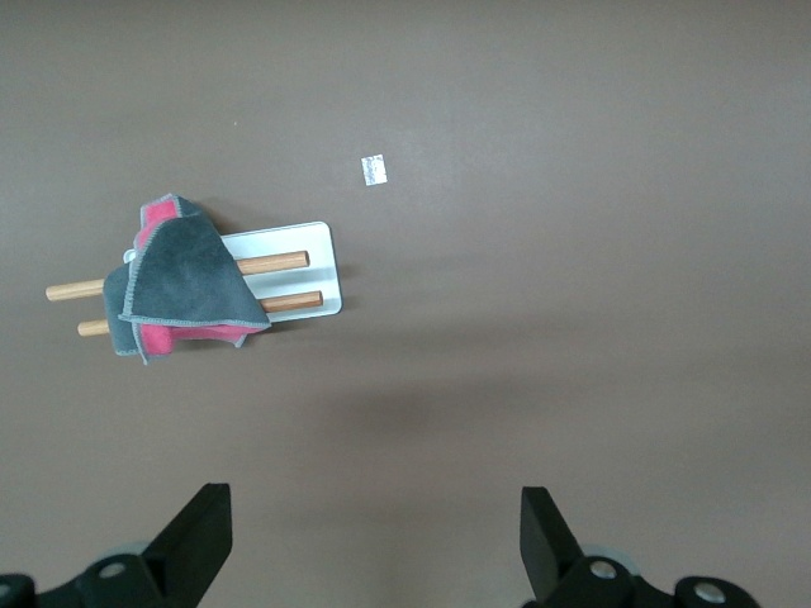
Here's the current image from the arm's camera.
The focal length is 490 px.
**Alignment to the small pale scrap at x=373, y=164, two components please: lateral and vertical. (Unit: mm)**
Left by 30mm, up by 189mm

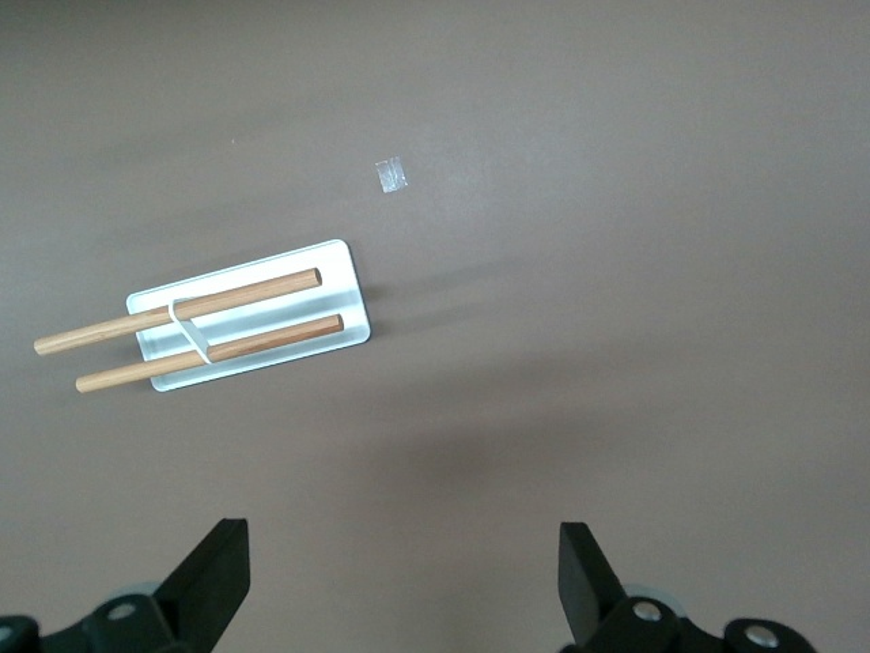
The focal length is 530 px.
**Alignment to the small pale scrap at x=390, y=173, two components please: lateral and vertical. (Unit: mm)**
Left by 38mm, up by 186mm

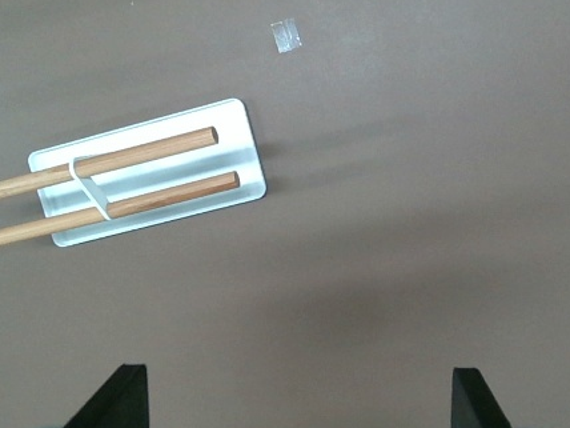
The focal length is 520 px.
**Alignment to the white tray at x=233, y=155, two components please: lateral and vertical. (Unit: mm)**
Left by 93mm, up by 57mm

